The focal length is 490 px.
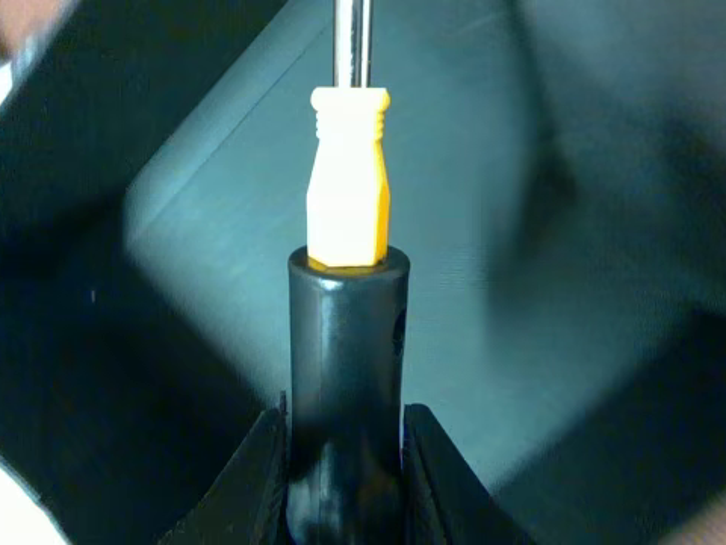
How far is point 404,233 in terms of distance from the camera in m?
0.191

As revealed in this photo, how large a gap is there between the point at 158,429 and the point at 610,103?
8.31 inches

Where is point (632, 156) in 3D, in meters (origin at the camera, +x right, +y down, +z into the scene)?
(0.098, -0.042, 0.181)

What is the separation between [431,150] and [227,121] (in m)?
0.082

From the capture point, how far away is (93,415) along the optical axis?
174 mm

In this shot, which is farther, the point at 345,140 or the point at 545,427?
the point at 545,427

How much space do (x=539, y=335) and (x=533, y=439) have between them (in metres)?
0.041

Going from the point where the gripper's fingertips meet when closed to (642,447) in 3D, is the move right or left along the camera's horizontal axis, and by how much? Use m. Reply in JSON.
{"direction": "right", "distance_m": 0.091}

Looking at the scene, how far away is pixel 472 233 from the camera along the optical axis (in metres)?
0.189

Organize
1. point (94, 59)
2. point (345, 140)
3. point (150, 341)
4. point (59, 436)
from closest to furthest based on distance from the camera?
point (345, 140)
point (94, 59)
point (59, 436)
point (150, 341)

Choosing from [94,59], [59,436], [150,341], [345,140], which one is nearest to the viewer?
[345,140]

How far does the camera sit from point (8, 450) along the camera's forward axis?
14.2 cm

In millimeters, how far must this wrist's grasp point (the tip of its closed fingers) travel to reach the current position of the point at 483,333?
111

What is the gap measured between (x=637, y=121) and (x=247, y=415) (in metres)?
0.188

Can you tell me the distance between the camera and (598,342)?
188mm

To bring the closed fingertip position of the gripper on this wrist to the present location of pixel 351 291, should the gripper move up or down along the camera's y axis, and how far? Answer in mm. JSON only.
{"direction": "up", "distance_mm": 32}

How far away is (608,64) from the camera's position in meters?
0.176

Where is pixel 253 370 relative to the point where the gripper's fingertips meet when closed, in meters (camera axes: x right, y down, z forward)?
(-0.041, 0.006, 0.107)

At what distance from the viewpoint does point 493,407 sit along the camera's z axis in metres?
0.194

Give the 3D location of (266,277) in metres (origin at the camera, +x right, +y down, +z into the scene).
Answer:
(-0.039, 0.002, 0.199)

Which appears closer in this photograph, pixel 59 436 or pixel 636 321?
pixel 59 436

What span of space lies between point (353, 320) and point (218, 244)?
0.465 feet

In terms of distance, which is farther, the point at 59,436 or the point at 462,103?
the point at 462,103

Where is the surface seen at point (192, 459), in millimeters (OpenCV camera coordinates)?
(-68, 75, 193)

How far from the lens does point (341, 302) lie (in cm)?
7.1

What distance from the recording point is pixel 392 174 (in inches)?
7.46

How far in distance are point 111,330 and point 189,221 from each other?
59 millimetres
